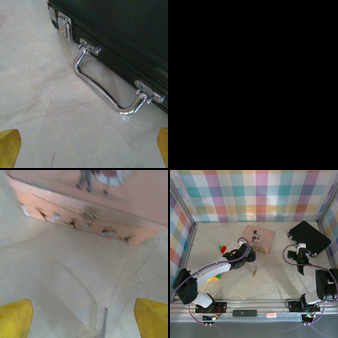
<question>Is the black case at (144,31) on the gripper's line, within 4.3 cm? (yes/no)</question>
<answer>No.</answer>
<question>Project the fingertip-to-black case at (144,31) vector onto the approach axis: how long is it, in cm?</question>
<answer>Approximately 8.9 cm.</answer>
